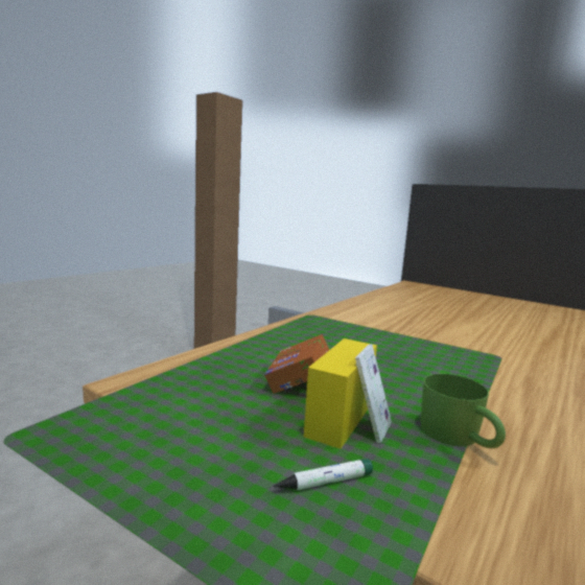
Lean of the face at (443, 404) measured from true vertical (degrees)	1
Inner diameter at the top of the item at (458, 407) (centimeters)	7
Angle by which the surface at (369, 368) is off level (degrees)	70
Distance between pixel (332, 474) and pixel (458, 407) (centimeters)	17
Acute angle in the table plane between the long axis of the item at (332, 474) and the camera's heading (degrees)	68
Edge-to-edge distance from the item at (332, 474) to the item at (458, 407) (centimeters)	11
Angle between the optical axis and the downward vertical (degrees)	77
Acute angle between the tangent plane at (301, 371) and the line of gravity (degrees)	0
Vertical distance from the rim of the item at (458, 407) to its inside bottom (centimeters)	5
